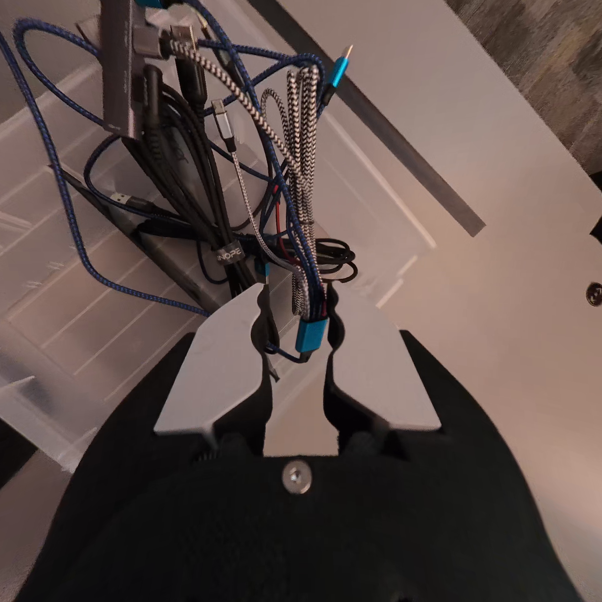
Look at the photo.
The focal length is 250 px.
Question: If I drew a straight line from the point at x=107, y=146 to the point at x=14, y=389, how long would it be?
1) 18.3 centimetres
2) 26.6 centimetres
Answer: 1

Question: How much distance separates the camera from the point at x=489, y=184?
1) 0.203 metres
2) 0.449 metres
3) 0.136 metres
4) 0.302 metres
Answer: 4

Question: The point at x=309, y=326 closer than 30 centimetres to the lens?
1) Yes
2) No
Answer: 1

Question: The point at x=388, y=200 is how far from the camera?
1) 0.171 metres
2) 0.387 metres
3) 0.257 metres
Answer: 1

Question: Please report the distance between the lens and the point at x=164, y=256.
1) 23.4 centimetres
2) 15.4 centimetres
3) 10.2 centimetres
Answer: 1

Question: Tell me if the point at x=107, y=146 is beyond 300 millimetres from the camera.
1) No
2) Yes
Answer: 1

